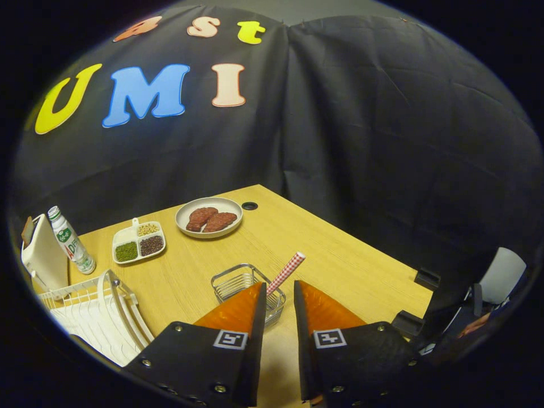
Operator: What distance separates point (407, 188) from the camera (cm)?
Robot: 56.6 cm
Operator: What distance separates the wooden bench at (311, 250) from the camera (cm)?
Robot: 41.2 cm
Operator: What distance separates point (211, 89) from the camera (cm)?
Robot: 63.1 cm
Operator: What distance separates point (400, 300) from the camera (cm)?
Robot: 25.2 cm
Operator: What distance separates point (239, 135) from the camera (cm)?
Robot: 80.3 cm
